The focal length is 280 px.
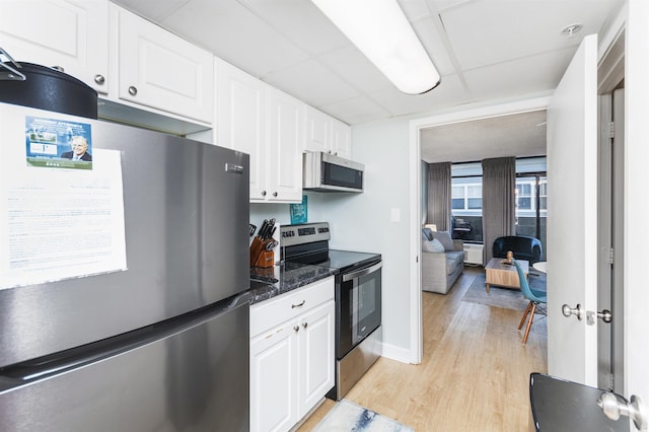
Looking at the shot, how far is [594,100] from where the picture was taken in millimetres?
1120

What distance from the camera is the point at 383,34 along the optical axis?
3.73 ft

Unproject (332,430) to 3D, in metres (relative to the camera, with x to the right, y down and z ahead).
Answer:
(0.04, 1.14, 1.49)

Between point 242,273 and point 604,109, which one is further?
point 604,109

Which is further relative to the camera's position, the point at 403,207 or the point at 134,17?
the point at 403,207

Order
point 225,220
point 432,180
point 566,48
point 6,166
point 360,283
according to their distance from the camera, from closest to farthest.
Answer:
point 6,166 < point 225,220 < point 566,48 < point 360,283 < point 432,180

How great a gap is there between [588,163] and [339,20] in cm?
113

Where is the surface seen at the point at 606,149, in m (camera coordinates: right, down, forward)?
(1.52, -0.36, 1.51)

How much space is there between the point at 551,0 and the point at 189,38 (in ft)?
5.14

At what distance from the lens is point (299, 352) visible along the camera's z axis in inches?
63.2

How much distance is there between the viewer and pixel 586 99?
1.14m

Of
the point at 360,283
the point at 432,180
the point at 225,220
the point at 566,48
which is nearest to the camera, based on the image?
the point at 225,220

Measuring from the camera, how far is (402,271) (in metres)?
2.46

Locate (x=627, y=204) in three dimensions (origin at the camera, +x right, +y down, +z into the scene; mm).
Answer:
(697, -27, 646)

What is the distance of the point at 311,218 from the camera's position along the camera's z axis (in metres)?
2.74

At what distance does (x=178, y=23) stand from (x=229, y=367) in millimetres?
1466

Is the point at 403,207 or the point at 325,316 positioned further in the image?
the point at 403,207

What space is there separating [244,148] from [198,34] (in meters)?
0.57

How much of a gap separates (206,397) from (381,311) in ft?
6.02

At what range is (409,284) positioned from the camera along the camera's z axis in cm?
242

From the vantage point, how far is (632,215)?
614 mm

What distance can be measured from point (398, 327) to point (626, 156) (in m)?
2.15

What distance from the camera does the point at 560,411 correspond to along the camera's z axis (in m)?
0.82
